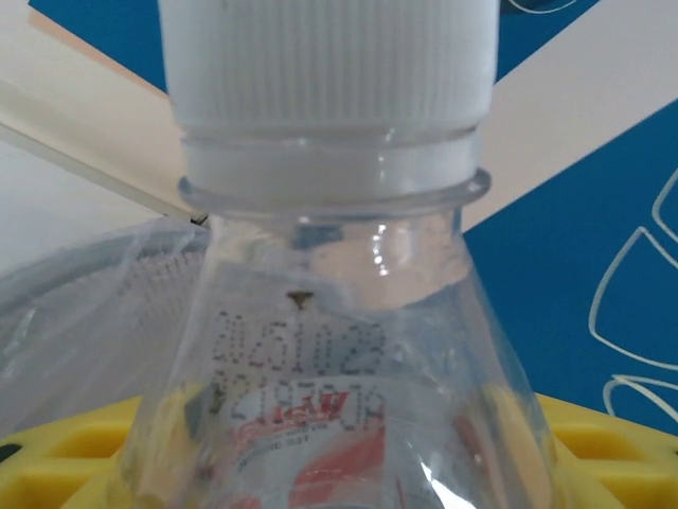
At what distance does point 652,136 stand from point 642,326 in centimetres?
11.0

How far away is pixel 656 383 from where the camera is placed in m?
0.191

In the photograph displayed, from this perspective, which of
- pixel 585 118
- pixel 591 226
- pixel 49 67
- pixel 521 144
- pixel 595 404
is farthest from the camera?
pixel 49 67

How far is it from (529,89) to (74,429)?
1.112 ft

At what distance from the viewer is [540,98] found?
0.297 meters

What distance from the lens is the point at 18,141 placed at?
43.1 cm

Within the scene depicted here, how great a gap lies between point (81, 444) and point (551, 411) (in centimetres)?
8.2

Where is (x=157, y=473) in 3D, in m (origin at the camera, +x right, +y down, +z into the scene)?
(-0.029, 0.035, 0.066)

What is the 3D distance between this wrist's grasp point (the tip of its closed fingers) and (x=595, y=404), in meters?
0.172

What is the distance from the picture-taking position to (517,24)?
34.0cm

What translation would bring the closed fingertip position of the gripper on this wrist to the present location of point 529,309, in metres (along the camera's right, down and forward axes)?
(0.112, -0.001, 0.151)

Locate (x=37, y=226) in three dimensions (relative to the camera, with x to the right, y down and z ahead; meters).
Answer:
(-0.287, -0.027, 0.395)

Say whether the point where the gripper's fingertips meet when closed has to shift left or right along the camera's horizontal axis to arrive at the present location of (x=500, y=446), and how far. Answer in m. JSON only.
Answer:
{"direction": "right", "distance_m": 0.029}

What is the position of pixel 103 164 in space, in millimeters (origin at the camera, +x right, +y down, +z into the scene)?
(-280, -107, 496)

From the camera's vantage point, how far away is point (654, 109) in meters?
0.238

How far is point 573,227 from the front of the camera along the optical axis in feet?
0.804

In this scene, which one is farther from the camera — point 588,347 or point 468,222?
point 468,222

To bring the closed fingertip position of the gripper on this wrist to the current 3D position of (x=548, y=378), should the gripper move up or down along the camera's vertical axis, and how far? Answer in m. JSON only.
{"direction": "down", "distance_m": 0.033}

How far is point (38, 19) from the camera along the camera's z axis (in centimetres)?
37.1

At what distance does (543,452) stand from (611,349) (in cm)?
18.1

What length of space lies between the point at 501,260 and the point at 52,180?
444 millimetres

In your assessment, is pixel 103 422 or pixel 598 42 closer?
pixel 103 422

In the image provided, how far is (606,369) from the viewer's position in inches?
8.12

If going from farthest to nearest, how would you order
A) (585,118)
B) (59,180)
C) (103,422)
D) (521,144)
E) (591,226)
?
1. (59,180)
2. (521,144)
3. (585,118)
4. (591,226)
5. (103,422)

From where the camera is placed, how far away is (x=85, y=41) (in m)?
0.391

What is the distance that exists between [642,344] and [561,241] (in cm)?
7.1

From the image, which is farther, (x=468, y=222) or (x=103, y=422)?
(x=468, y=222)
